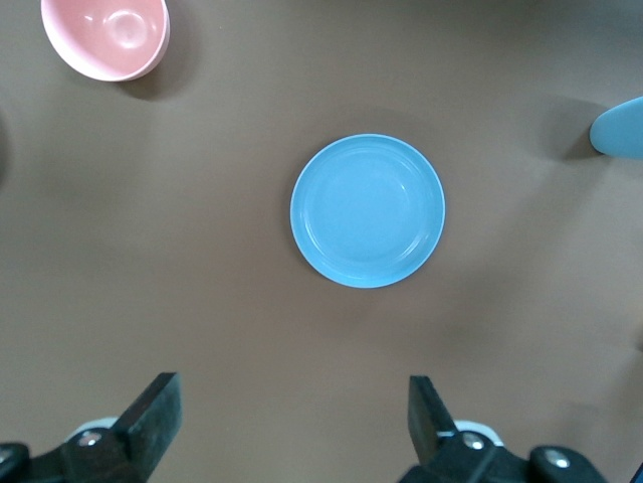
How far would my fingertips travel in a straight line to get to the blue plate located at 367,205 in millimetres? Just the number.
376
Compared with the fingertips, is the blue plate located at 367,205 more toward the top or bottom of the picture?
top
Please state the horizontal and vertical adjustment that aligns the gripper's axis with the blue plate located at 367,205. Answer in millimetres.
71 to the right and 68 up
